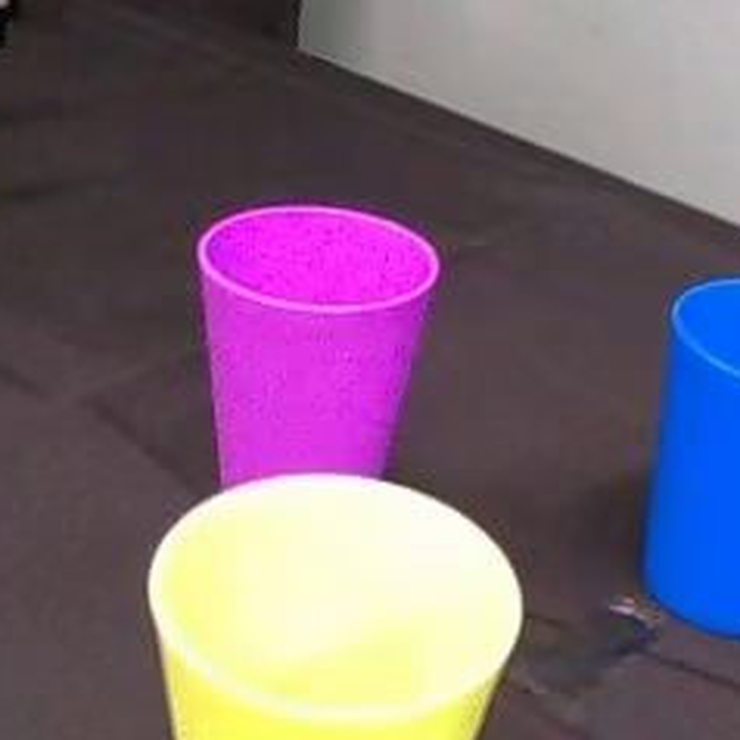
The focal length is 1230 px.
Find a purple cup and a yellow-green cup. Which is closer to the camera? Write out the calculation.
Purple cup: pixel (356, 278), depth ≈ 35.6 cm
Yellow-green cup: pixel (334, 614), depth ≈ 24.6 cm
Depths: 24.6 < 35.6
Closer: yellow-green cup
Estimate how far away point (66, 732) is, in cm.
28.4
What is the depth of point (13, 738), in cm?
28.1
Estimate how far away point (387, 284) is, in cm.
35.0
